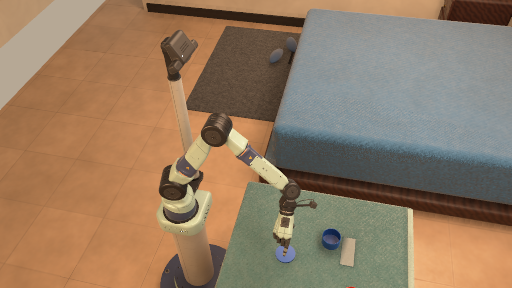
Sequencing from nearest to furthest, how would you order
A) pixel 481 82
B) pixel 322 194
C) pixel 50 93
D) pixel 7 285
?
pixel 322 194, pixel 7 285, pixel 481 82, pixel 50 93

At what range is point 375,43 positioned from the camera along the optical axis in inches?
131.77

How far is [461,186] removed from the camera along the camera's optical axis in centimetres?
269.0

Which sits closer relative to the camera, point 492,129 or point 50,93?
point 492,129

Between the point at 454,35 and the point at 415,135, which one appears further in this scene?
the point at 454,35

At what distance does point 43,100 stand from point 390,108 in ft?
9.574

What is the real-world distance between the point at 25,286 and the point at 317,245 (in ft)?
6.025

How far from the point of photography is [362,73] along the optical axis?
10.129ft

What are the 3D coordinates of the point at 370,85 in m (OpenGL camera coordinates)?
(0.797, 0.407, -2.991)

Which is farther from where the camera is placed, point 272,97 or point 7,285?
point 272,97

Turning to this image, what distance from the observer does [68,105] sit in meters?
3.724

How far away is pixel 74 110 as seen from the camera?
3.676m

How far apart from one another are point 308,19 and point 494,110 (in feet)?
5.317

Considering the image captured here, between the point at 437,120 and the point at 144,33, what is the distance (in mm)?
3086

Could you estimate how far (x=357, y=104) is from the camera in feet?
9.372

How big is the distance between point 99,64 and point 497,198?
3.524 meters

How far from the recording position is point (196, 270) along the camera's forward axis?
227.6 cm

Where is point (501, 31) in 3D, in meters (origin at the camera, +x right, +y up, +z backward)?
(1.955, 0.896, -3.420)

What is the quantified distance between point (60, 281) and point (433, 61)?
2930mm

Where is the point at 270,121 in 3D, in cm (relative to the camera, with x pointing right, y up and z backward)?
(11.8, 18.4, -350.9)

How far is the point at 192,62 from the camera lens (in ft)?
13.511

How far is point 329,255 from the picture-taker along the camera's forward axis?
6.073ft

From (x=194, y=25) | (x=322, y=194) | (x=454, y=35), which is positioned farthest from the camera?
(x=194, y=25)
